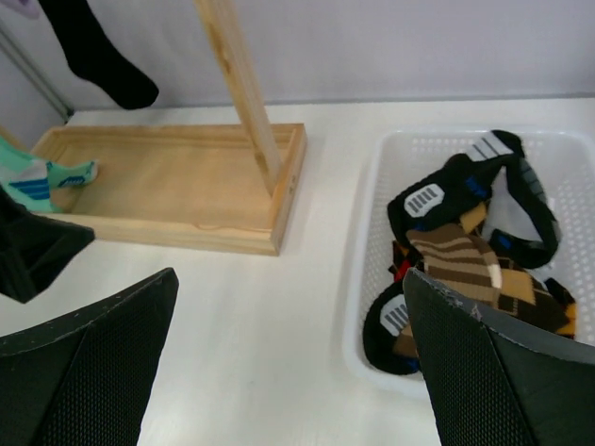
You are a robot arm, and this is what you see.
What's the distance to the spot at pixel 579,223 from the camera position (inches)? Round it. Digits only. 17
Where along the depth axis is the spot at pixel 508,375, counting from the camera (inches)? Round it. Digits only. 3
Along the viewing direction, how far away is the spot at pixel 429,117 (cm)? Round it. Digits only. 66
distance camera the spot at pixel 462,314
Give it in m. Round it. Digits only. 0.10
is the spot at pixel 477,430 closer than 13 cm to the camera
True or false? True
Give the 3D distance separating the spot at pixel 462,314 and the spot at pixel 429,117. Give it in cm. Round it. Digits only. 64
